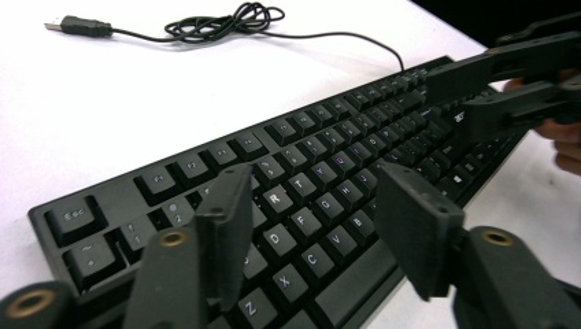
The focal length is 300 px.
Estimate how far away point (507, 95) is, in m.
0.152
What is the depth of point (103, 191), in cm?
14.2
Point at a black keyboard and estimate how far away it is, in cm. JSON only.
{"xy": [324, 273], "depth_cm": 14.4}
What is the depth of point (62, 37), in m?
0.235
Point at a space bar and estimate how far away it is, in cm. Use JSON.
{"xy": [341, 298], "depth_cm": 14.0}
